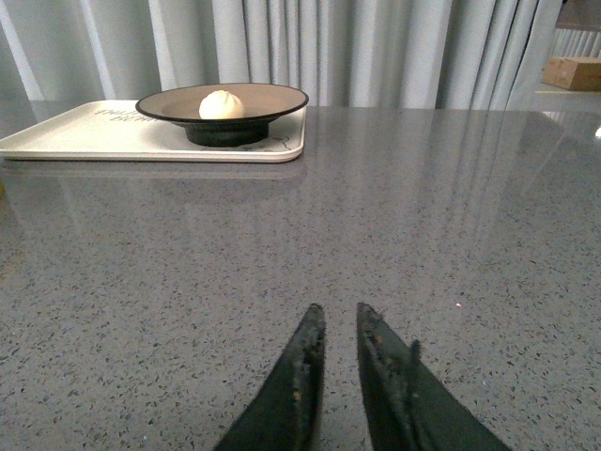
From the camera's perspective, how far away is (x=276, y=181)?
39.3cm

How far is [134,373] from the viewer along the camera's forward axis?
18.6 centimetres

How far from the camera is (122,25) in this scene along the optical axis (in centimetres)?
67.0

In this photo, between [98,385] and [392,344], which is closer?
[392,344]

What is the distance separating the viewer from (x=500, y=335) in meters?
0.208

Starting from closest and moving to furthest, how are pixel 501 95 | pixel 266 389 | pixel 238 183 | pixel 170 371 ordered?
pixel 266 389
pixel 170 371
pixel 238 183
pixel 501 95

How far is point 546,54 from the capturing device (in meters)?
0.635

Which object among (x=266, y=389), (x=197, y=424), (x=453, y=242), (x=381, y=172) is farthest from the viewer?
(x=381, y=172)

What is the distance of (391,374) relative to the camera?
0.236 feet

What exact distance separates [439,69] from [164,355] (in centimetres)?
66.4

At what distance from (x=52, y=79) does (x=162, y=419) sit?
2.610 feet

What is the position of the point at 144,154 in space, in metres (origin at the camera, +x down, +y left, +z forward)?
(-0.088, 0.183, 0.436)

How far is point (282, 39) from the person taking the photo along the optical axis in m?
0.640

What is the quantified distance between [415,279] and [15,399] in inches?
9.04

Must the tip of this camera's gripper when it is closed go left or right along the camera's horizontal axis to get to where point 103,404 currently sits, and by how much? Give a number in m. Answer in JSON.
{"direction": "left", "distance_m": 0.099}

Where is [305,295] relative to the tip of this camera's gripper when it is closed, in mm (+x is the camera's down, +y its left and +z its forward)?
(19, 5, 137)

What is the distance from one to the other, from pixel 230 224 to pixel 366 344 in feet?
0.801

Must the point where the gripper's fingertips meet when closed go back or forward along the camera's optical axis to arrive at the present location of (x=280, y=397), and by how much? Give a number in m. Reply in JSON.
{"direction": "back", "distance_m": 0.034}

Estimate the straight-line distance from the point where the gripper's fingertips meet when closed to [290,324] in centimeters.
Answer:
12.0

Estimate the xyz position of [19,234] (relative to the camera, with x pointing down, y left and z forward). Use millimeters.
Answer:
(4, 228, 299)

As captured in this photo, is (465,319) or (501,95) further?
(501,95)

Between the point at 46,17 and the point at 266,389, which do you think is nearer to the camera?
the point at 266,389

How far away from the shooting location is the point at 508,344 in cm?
20.2

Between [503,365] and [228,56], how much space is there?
65.1cm

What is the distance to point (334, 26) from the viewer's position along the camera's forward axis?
2.077ft

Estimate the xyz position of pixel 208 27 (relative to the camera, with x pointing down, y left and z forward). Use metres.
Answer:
(-0.367, 0.166, 0.673)

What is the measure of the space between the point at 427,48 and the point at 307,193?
0.447 metres
